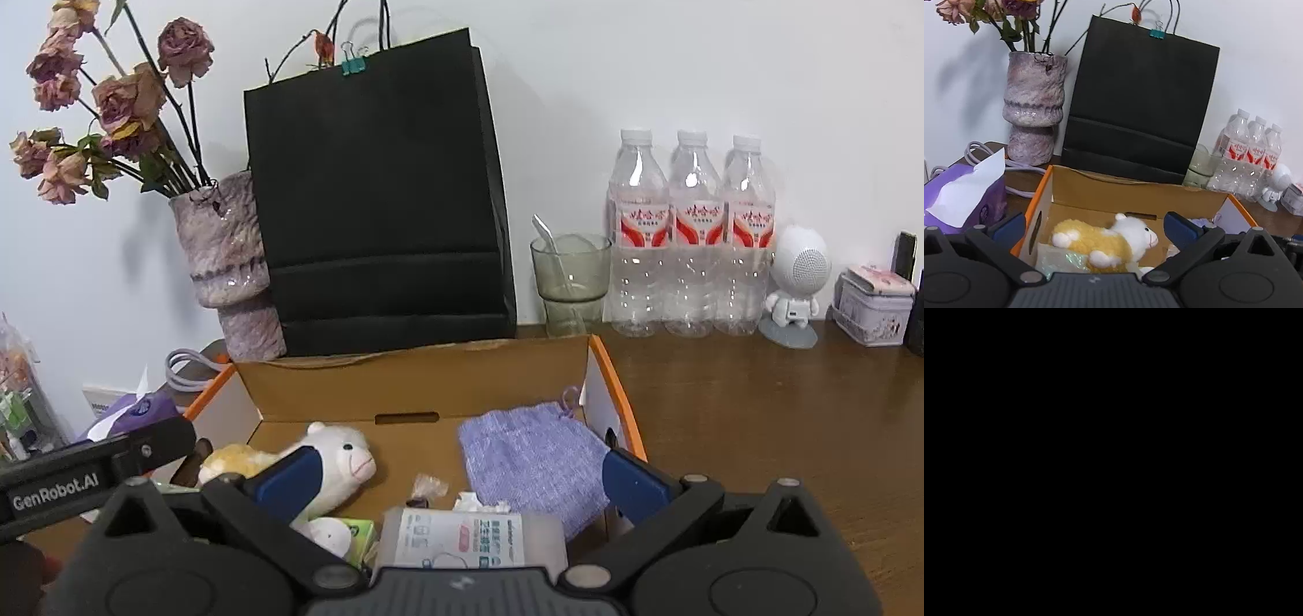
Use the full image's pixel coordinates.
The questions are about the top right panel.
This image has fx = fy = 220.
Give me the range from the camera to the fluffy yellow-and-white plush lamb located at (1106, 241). 214 millimeters
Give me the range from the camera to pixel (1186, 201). 358 millimeters
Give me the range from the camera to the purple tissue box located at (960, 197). 182 millimeters
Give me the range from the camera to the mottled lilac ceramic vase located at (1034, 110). 393 millimeters
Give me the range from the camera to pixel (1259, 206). 504 millimeters
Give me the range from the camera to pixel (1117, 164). 426 millimeters
